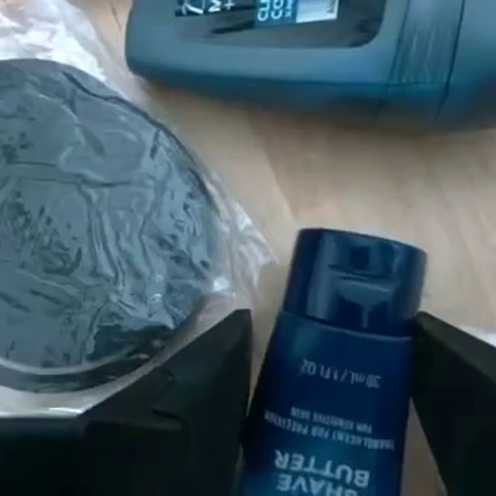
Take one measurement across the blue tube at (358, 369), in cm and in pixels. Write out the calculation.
Real span ≈ 2.9 cm
Opposite edges: (265, 359), (411, 376)
Apparent span = √((411 - 265)² + (376 - 359)²) = 147 px
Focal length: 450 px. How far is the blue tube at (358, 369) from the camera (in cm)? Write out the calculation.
Depth = focal length × real span / apparent span = 450 × 2.9 / 147 = 8.9 cm
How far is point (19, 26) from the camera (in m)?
0.129
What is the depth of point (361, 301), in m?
0.084
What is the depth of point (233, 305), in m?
0.110
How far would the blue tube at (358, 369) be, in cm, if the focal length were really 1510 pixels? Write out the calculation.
Depth = focal length × real span / apparent span = 1510 × 2.9 / 147 = 29.8 cm
